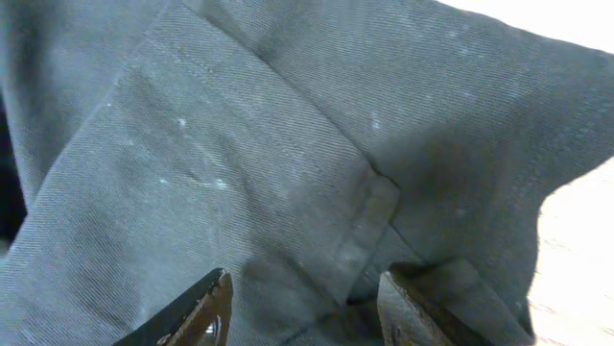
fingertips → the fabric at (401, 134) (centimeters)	6
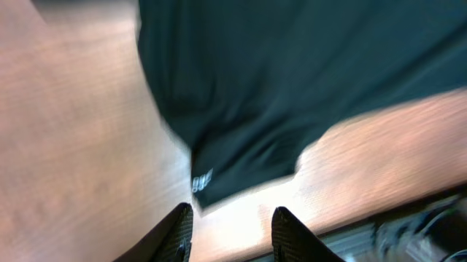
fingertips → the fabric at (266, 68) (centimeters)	18
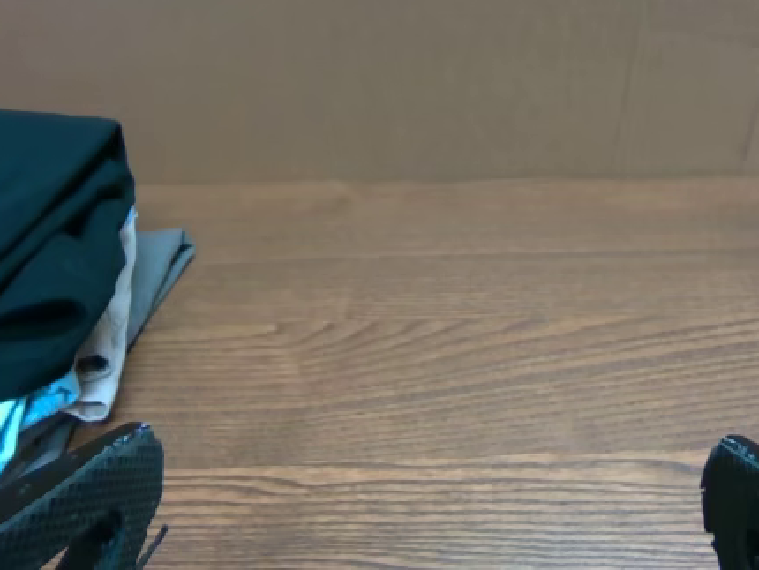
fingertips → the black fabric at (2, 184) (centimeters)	33
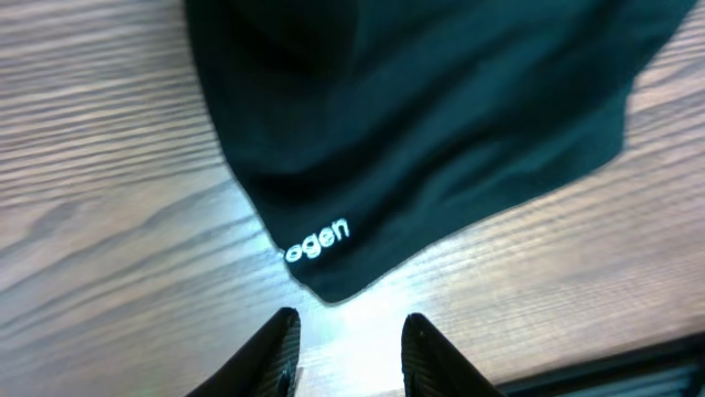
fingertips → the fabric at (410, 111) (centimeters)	8
